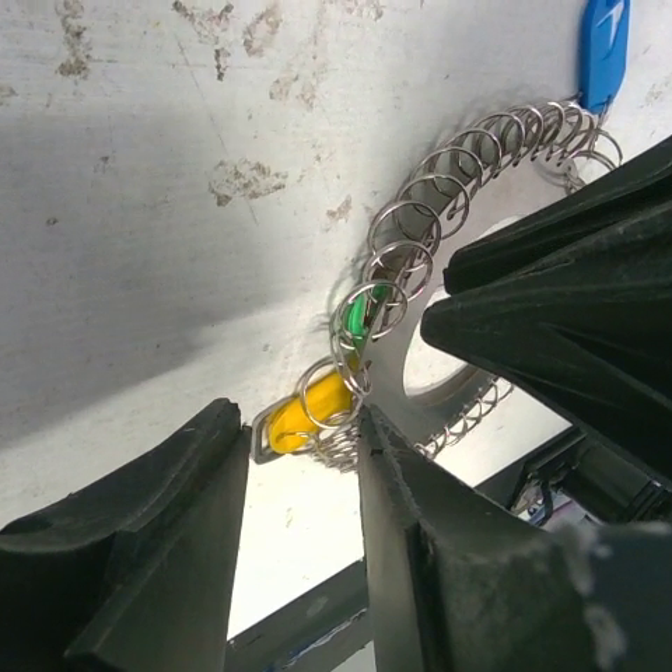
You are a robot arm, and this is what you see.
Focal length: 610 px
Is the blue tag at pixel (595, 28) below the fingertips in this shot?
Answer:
no
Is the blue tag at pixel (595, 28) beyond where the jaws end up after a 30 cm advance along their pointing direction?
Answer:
no
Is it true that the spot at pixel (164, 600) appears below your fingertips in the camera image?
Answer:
yes
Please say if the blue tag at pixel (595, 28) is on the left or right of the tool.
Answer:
right
